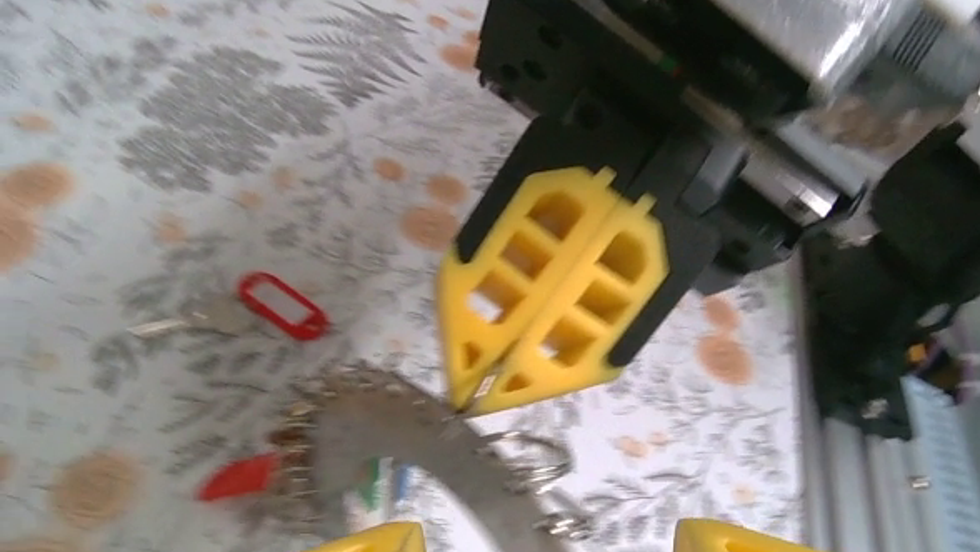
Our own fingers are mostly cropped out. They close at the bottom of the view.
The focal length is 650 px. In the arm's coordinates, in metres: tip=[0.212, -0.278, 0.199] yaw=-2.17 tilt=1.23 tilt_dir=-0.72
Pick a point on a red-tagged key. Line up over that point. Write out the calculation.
Red-tagged key: pixel (280, 307)
Where the gripper would land: below the picture
Offset right in the picture ≈ -0.080 m
Offset up in the picture ≈ 0.186 m
Picture right, in the arm's axes = (cos(yaw), sin(yaw)) = (cos(-2.17), sin(-2.17)) = (-0.564, -0.826)
Picture up, in the arm's axes = (-sin(yaw), cos(yaw)) = (0.826, -0.564)
Move = offset right × picture right + offset up × picture up = -0.080 × (-0.564, -0.826) + 0.186 × (0.826, -0.564) = (0.199, -0.039) m
Goal = tip + move = (0.212, -0.278) + (0.199, -0.039) = (0.411, -0.317) m
Distance to move = √(0.199² + (-0.039)²) = 0.203 m
Lined up already (within 0.02 m)? 0.203 ≥ 0.02, so no
